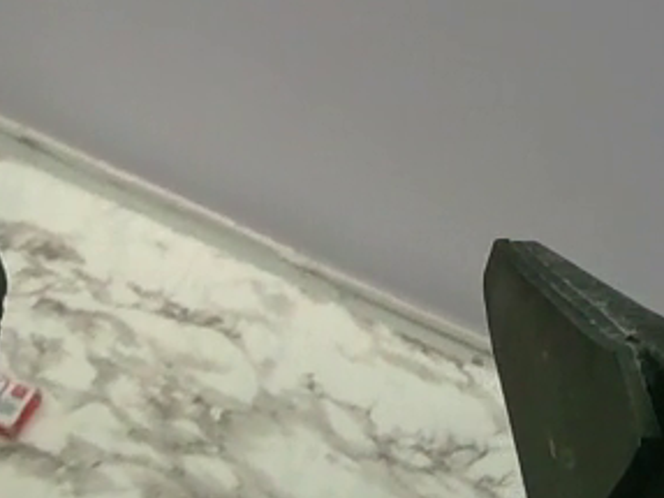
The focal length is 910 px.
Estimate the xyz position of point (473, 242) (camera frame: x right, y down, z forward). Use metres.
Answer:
(0.114, -0.007, 0.753)

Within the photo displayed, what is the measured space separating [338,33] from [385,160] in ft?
0.38

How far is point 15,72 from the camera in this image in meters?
0.79

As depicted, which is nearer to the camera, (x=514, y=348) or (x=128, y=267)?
(x=514, y=348)

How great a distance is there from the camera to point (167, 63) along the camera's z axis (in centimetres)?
72.8

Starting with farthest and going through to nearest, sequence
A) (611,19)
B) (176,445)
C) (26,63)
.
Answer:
(26,63) > (176,445) > (611,19)

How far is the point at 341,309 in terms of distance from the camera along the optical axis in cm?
78.6

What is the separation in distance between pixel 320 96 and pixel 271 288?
17.6 cm

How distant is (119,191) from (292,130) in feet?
0.60

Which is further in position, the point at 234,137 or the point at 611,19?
the point at 234,137

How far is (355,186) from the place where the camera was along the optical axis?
29.72 inches

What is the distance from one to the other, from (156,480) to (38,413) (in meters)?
0.10

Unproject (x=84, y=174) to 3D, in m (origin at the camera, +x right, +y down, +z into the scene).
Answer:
(-0.224, -0.067, 0.812)

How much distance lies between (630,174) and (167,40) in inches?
14.42

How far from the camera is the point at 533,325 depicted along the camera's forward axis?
129mm

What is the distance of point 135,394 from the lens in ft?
2.24

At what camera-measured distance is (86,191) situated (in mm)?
800

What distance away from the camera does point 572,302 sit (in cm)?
11.5

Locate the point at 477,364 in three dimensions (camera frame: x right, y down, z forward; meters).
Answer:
(0.121, 0.095, 0.784)

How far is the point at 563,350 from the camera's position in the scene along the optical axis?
0.378ft

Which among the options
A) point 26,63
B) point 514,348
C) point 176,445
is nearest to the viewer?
point 514,348

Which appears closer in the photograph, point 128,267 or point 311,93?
point 311,93

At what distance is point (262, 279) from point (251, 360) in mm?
83
